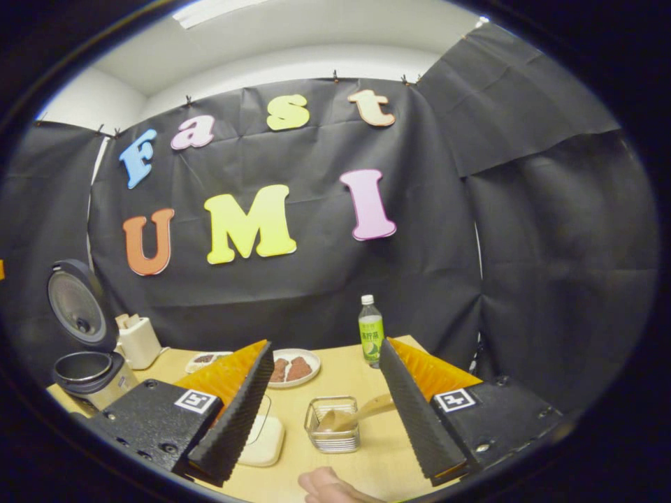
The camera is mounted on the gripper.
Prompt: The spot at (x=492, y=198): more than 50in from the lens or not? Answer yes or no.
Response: no

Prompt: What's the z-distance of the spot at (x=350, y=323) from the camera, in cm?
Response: about 79cm

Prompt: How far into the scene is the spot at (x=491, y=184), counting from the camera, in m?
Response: about 0.67m

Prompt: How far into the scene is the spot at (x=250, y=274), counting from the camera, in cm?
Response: about 78cm

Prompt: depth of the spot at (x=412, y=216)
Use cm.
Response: about 82cm

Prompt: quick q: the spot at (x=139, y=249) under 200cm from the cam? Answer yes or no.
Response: yes

